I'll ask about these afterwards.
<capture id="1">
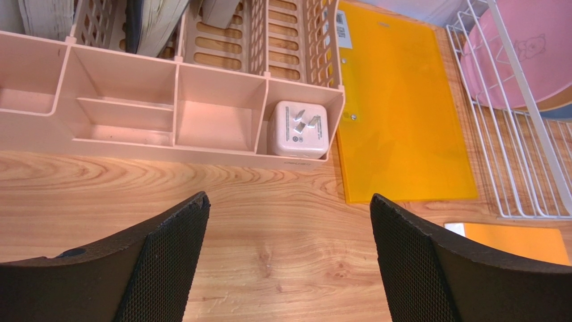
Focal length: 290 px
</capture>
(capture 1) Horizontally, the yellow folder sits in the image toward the right.
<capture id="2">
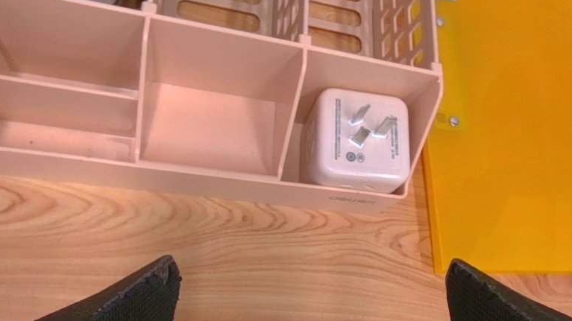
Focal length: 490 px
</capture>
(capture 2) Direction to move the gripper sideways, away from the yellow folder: left.
